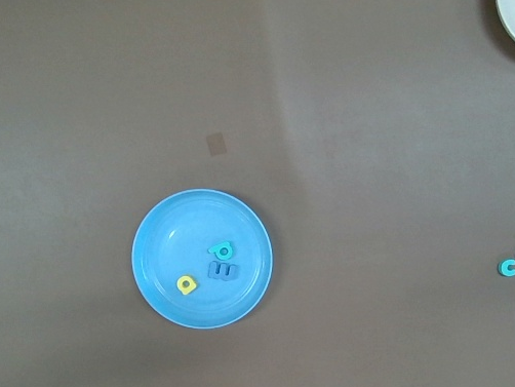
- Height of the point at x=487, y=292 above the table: 0.0 inches
